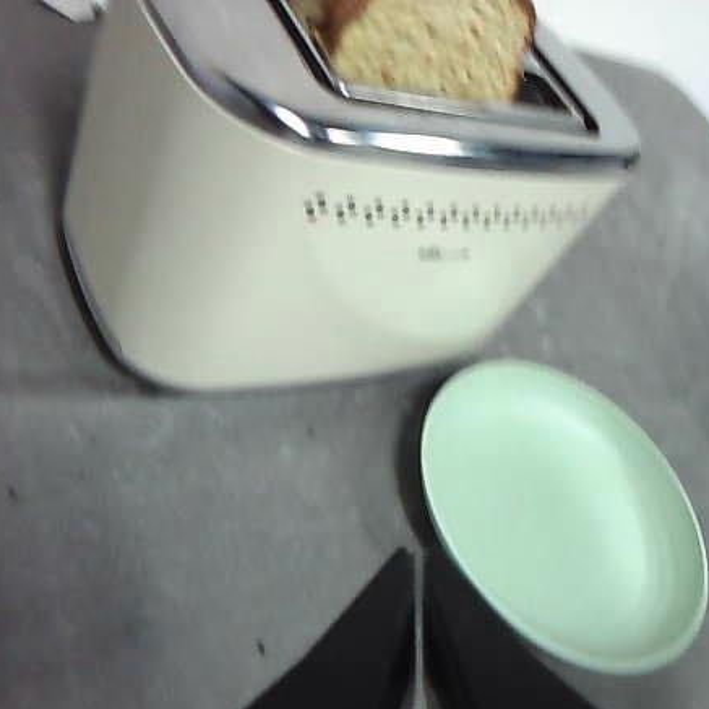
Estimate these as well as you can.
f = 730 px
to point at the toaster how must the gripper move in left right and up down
left 39 mm / up 21 mm
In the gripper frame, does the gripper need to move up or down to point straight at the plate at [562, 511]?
down
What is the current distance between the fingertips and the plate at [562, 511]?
355 mm
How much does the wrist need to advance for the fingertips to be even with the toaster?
203 mm
